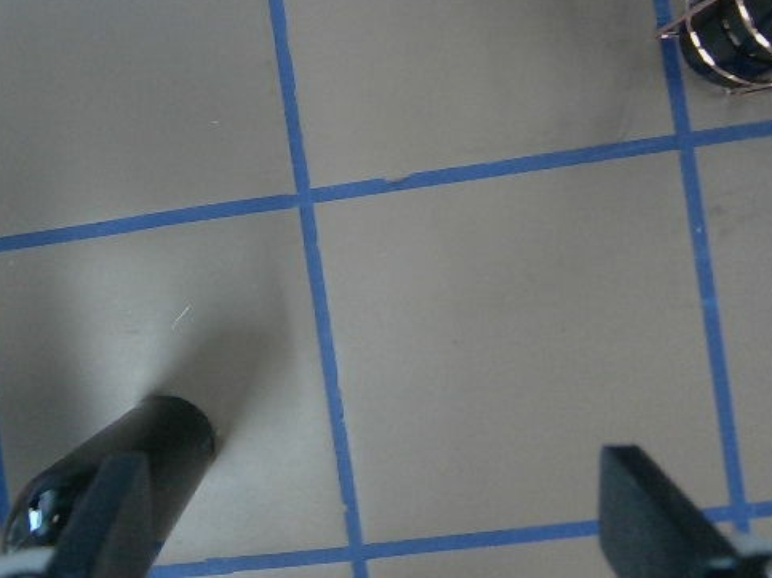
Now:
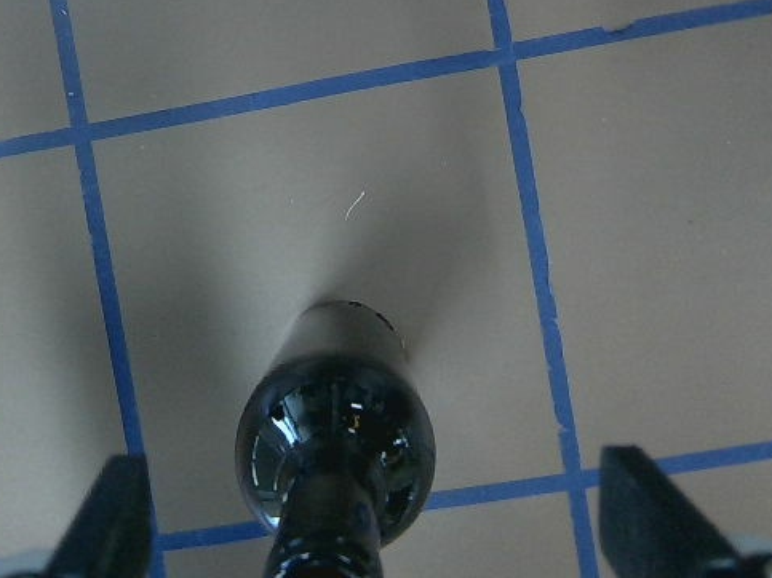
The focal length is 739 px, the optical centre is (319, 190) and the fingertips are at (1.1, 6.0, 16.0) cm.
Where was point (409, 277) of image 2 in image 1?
[223, 377]
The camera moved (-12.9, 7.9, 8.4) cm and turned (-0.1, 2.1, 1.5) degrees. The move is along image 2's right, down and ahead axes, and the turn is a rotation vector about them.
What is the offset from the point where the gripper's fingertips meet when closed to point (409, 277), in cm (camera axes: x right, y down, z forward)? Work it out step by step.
Same point in image 1: (223, 377)
Lens distortion: small
With the camera's turn undone = (223, 377) rotated by (0.1, -2.1, -1.5) degrees = (200, 379)
Parallax in x = 200 - 409 = -209 px
Pixels from centre = 200 - 319 = -119 px
Depth = (focal length * move right - pixels from centre * move ahead) / parallax = (739 * (-12.9) - (-119) * 8.4) / (-209) = (-9533.1 - (-999.6)) / (-209) = -8533.5 / (-209) = 40.8 cm
Right of the camera = (x - centre x) * depth / focal length = (409 - 319) * 40.8 / 739 = 5.0 cm
Down from the camera = (y - centre y) * depth / focal length = (277 - 190) * 40.8 / 739 = 4.8 cm
Offset = (right, down, depth) - fingertips = (5.0, 4.8, 40.8) - (1.1, 6.0, 16.0) = (3.9, -1.2, 24.8) cm
Between the fingers? no
